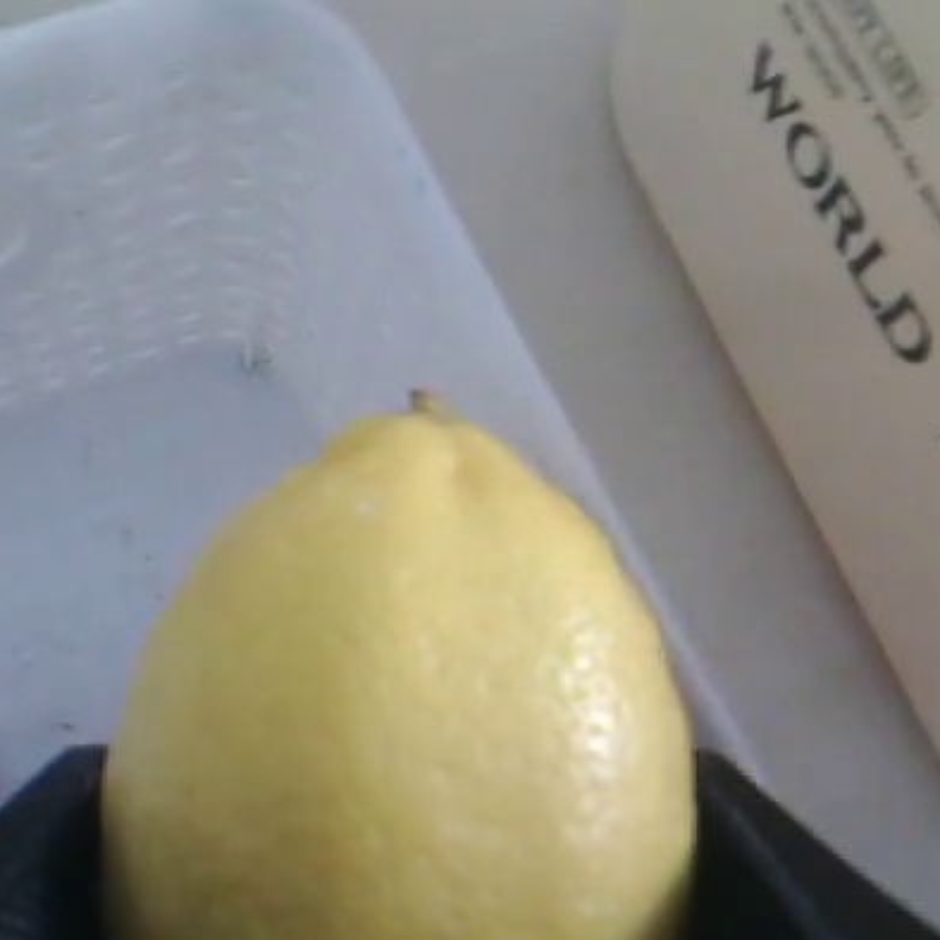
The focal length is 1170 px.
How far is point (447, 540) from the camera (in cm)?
9.4
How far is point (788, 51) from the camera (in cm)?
18.0
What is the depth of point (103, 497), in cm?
21.3
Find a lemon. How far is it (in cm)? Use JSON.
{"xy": [402, 824], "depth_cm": 8.5}
